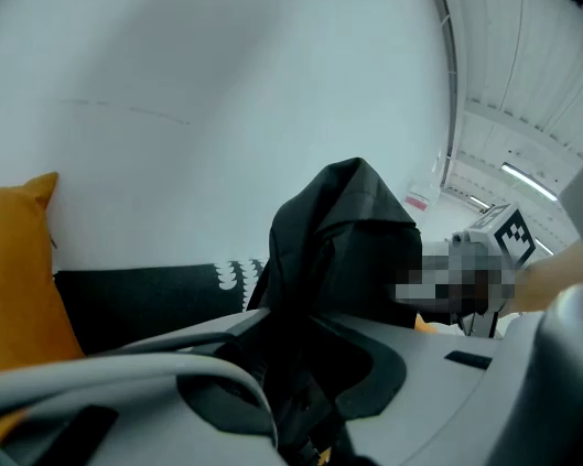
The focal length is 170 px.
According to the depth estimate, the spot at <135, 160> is 7.5 inches from the camera.
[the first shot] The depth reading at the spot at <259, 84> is 9.9 inches.
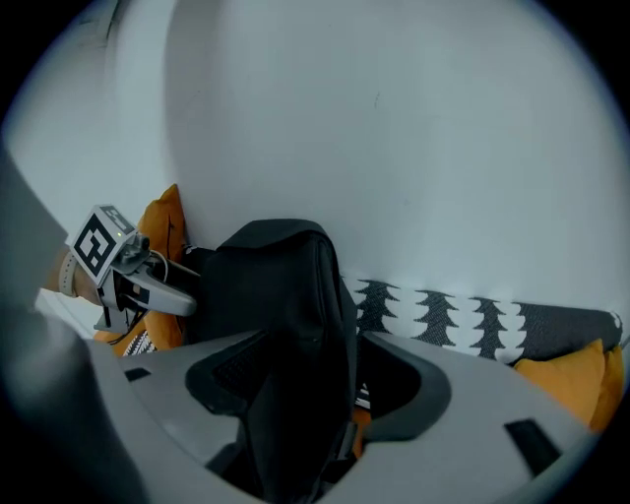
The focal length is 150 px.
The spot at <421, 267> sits 6.3 inches from the camera.
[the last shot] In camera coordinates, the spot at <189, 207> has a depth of 10.7 inches.
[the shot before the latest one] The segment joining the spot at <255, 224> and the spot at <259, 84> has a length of 12.5 inches.
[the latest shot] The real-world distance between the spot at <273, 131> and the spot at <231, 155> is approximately 3.0 inches.
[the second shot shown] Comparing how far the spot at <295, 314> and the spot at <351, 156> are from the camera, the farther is the spot at <351, 156>.
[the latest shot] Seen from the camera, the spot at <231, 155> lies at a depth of 6.8 inches.
